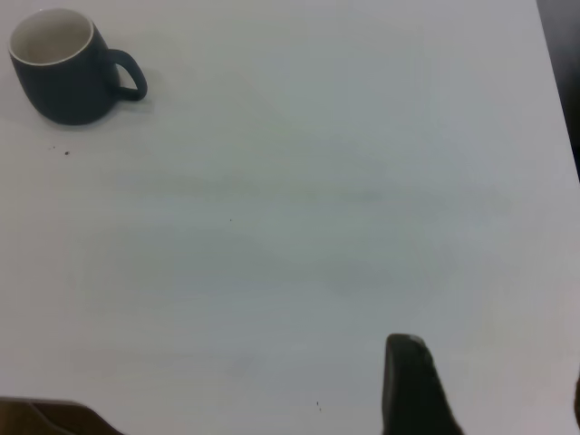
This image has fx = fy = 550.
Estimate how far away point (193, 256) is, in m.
0.516
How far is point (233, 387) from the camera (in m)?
0.462
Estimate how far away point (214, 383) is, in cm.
46.3
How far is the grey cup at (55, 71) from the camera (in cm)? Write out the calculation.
Actual span ≈ 9.5 cm
Edges: (22, 87), (108, 47)
Span in the image = √((108 − 22)² + (87 − 47)²) = 95 px
Distance from the camera = focal length × actual span ÷ span in the image = 550 × 9.5 ÷ 95 = 55.0 cm
